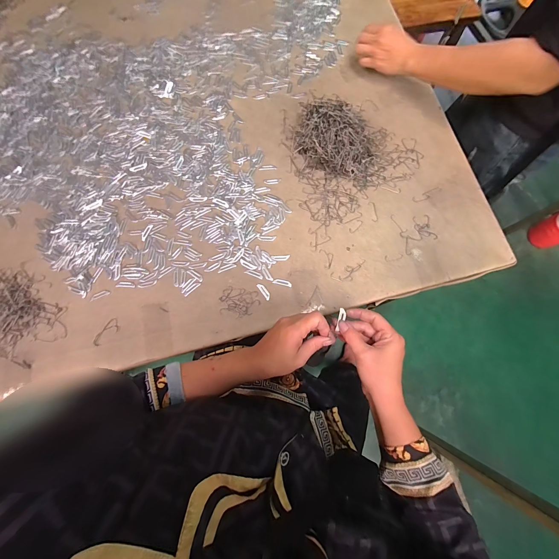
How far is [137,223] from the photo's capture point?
534 millimetres

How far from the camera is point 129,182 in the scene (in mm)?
558

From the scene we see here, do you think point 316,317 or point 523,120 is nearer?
point 316,317

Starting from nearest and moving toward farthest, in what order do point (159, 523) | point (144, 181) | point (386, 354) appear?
point (159, 523) < point (386, 354) < point (144, 181)

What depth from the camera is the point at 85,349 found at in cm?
48.1

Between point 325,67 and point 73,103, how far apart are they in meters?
0.573

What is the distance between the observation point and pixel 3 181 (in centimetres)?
56.0

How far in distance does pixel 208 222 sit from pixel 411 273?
0.396m

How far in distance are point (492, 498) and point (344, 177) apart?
1477 millimetres

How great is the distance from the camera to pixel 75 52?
0.648 meters

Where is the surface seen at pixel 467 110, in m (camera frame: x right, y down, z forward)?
(0.512, -0.462, 0.748)

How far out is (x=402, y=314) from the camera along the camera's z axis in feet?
4.193

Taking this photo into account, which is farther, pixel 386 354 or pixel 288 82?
pixel 288 82

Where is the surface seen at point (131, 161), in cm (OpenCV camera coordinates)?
(-30.7, -24.5, 56.8)

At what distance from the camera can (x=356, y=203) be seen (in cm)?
53.8

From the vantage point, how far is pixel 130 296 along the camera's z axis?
0.501m

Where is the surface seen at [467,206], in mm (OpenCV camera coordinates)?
(366, -143, 535)

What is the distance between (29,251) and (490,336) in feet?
5.446

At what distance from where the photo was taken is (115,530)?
0.574 feet

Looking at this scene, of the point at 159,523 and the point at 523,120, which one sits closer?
the point at 159,523

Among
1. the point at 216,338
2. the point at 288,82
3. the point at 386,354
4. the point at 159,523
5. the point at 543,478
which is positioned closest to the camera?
the point at 159,523

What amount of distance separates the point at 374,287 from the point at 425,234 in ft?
0.481

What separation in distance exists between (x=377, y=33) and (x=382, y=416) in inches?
26.95
